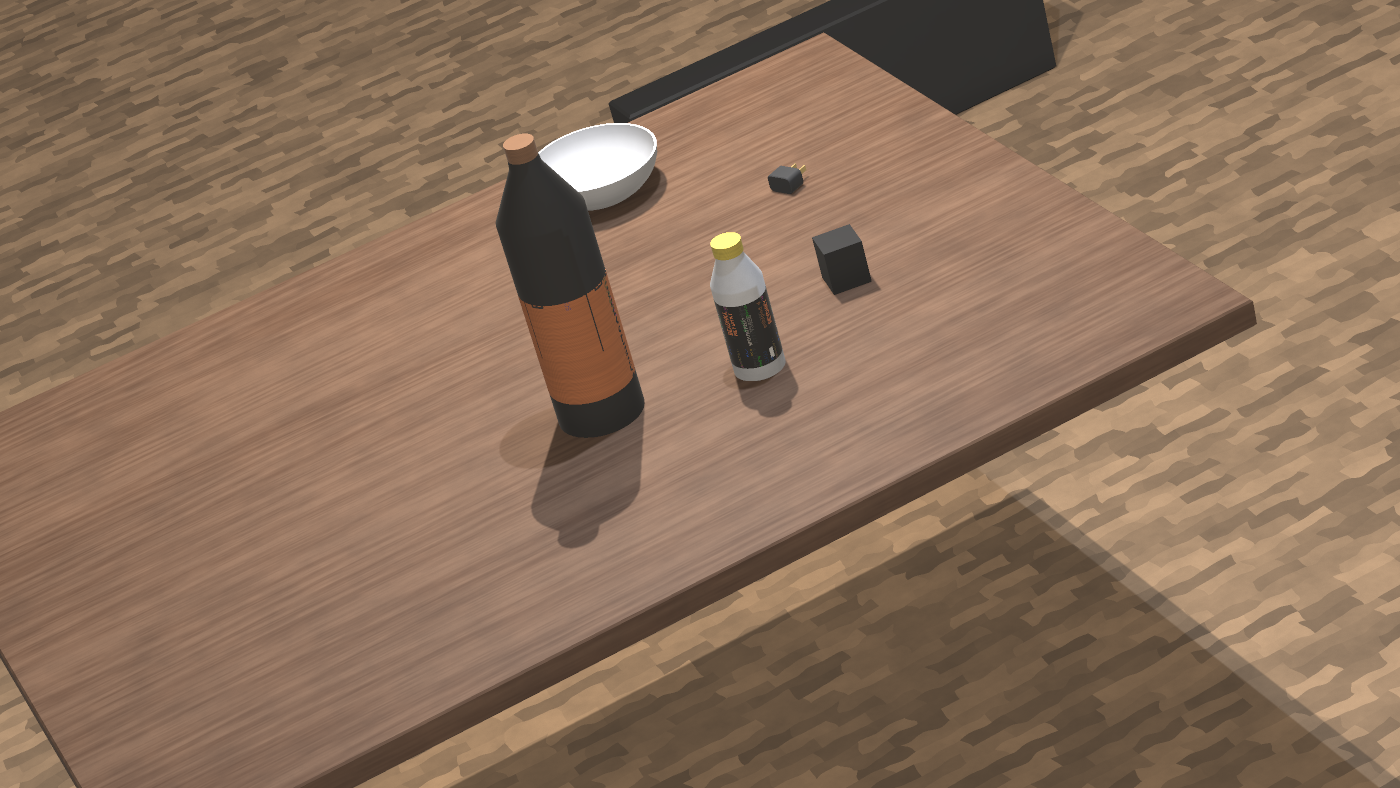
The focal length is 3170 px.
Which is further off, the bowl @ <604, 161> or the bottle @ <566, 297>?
the bowl

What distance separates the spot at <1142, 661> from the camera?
377 cm

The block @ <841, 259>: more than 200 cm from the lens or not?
yes

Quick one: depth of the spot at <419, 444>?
316 cm

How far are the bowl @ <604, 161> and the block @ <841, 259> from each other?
45 cm

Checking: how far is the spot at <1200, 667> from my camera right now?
374 cm

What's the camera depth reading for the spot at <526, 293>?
302 cm

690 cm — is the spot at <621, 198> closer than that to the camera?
yes

